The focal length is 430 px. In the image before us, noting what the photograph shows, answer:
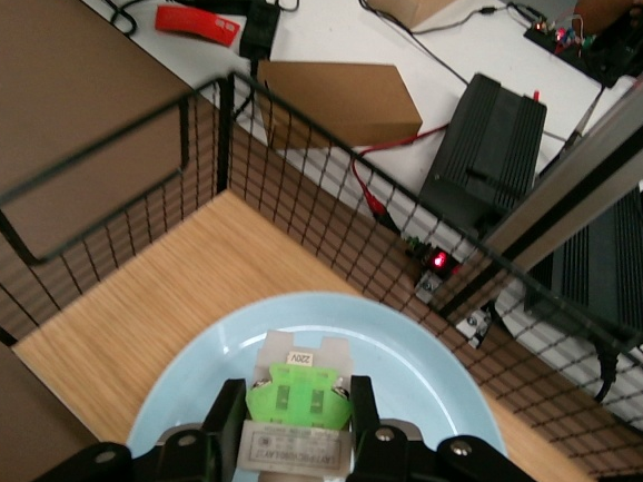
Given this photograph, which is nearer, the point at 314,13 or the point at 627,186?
the point at 627,186

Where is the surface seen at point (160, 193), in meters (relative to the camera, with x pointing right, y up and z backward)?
(-0.175, 0.052, -0.469)

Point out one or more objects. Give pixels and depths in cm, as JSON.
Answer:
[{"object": "plate", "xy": [427, 374], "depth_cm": 24.5}]

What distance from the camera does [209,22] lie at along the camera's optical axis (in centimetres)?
62.4

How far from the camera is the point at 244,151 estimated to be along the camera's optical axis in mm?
524

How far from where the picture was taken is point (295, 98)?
1.760 ft

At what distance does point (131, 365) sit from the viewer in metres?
0.223

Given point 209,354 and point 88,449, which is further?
point 209,354

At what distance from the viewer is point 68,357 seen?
219mm

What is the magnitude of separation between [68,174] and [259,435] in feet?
1.376

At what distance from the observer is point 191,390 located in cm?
21.3

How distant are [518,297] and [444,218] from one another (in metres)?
0.346

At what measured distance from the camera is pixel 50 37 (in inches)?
21.83

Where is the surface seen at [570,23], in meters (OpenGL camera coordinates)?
(0.505, 0.440, -0.862)

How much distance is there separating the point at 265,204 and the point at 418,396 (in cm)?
30.3

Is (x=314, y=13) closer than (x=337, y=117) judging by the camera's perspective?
No

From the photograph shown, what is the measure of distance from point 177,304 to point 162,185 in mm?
68

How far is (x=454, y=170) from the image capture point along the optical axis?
1.670ft
